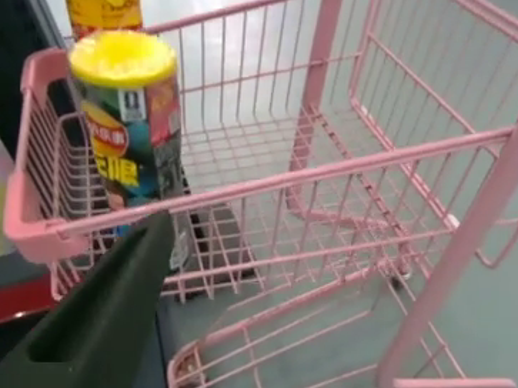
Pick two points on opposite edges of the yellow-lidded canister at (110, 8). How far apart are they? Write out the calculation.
Actual size ≈ 6.0 cm
Endpoints: (69, 13), (139, 6)
Size in pixels = √((139 − 69)² + (13 − 6)²) = 70 px
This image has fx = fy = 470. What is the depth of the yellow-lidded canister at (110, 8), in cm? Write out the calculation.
Depth = focal length × actual size ÷ size in pixels = 470 × 6.0 ÷ 70 = 40.3 cm
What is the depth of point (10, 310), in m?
0.58
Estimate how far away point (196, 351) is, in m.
0.95
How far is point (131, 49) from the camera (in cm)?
31.0
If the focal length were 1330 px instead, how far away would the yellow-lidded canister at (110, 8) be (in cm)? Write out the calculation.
Depth = focal length × actual size ÷ size in pixels = 1330 × 6.0 ÷ 70 = 114.0 cm
